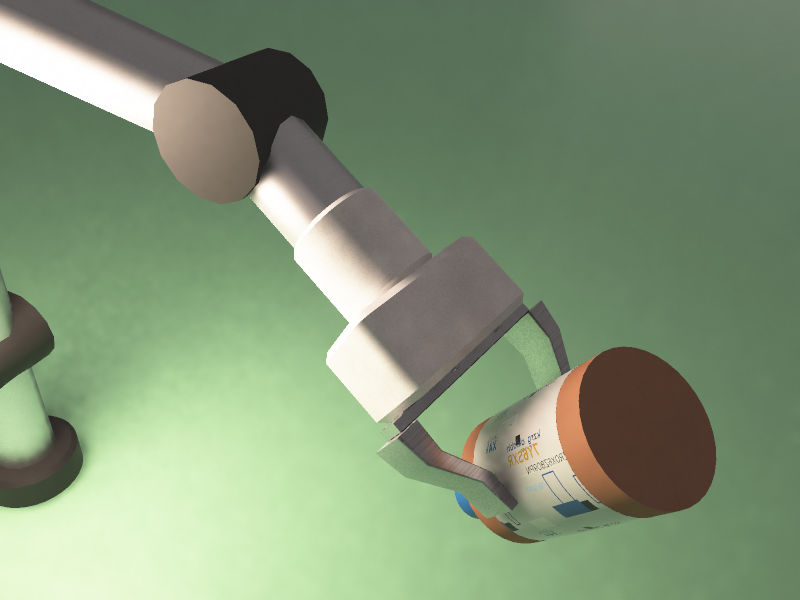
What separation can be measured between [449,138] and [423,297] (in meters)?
1.081

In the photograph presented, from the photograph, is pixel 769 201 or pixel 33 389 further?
pixel 769 201

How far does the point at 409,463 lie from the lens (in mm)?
273

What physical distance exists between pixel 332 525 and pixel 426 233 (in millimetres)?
537

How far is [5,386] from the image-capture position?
1.562 ft

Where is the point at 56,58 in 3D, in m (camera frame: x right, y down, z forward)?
(-0.165, -0.116, 0.298)

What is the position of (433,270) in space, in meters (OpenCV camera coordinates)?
(0.016, -0.014, 0.293)

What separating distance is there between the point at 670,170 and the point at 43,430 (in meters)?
1.228

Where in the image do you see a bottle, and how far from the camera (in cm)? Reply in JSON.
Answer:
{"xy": [596, 449], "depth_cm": 22.9}

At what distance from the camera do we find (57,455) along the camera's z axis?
54.2 centimetres

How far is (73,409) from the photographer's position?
0.628 m

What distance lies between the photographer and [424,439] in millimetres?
268

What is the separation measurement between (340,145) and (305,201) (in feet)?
3.139

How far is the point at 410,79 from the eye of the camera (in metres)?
1.589

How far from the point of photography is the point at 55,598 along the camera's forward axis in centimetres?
48.1

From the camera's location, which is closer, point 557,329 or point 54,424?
point 557,329

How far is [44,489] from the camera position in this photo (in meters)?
0.532

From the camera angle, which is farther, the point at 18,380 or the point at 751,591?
the point at 751,591
